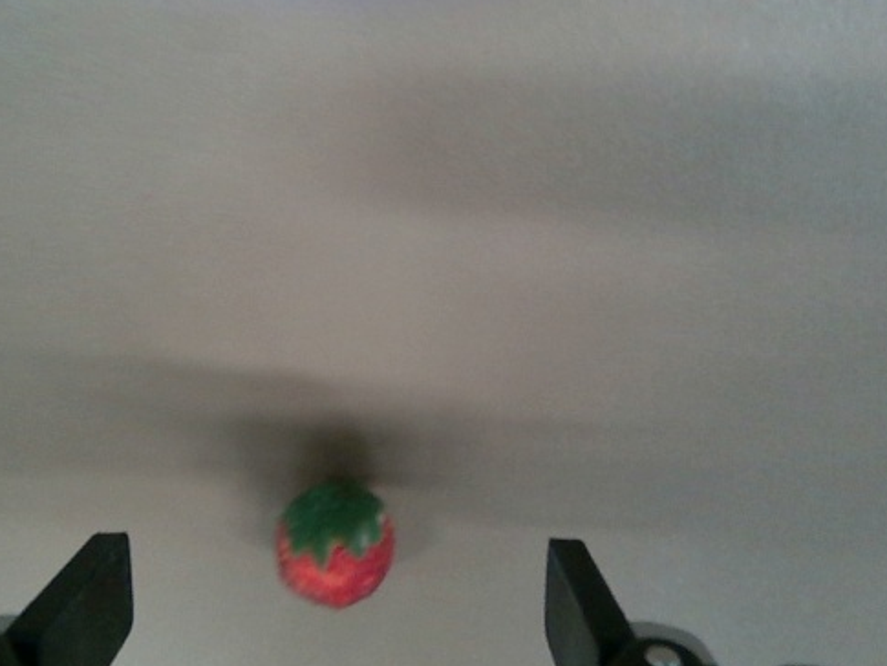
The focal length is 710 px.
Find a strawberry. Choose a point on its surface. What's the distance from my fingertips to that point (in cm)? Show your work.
Where the fingertips would meet: at (345, 553), depth ≈ 16.4 cm
Strawberry: at (337, 538), depth ≈ 17.8 cm
Forward = object depth − fingertip depth = 17.8 − 16.4 = 1.4 cm
Right of the fingertips ≈ -0.3 cm
Down from the fingertips ≈ 0.2 cm
Straight-line distance = √(forward² + right² + down²) = √(1.4² + (-0.3)² + 0.2²) = 1.4 cm
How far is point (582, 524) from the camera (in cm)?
20.6
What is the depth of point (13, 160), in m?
0.167
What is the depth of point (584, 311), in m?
0.181
